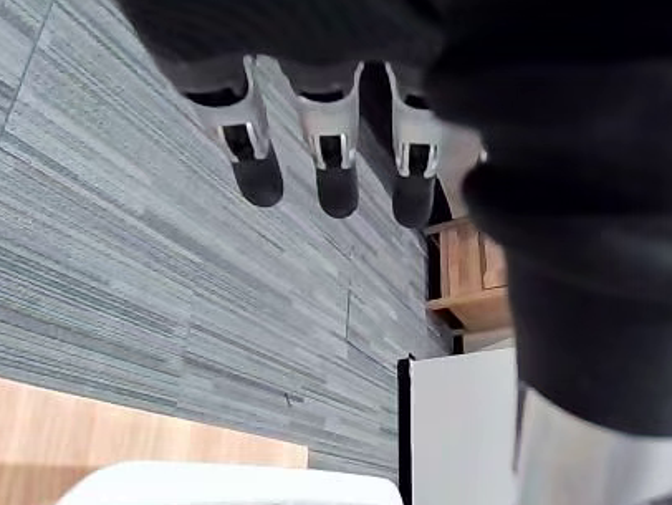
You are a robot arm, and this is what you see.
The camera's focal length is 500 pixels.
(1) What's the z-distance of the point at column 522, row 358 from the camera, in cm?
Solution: 6.9 centimetres or so.
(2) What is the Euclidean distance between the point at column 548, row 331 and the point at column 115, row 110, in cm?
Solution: The distance is about 102.8 centimetres.
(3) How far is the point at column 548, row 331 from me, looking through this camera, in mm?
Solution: Around 62 millimetres.
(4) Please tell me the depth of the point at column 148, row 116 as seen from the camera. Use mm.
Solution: Looks like 1033 millimetres.
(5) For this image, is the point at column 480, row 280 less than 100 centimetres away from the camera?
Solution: no
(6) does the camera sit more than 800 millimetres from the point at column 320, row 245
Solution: yes
